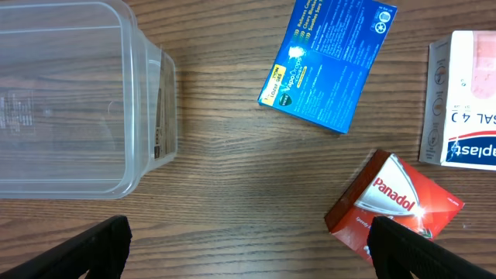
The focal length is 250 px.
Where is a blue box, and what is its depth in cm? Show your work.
Pixel: (338, 28)
Edge pixels: (285, 38), (368, 71)
Size in the image = sqrt((368 - 285)^2 + (71 - 38)^2) = 89 px
Physical size: about 7.5 cm
Distance from the camera = focal length * physical size / size in the image = 250 * 7.5 / 89 = 21.1 cm
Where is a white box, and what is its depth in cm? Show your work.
Pixel: (459, 138)
Edge pixels: (457, 31), (457, 166)
Size in the image = 166 - 31 = 135 px
Physical size: about 10.6 cm
Distance from the camera = focal length * physical size / size in the image = 250 * 10.6 / 135 = 19.6 cm
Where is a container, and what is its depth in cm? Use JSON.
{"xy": [88, 122], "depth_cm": 27.4}
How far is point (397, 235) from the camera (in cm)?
7.7
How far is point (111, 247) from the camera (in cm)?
8.4
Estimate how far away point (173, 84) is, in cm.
24.6
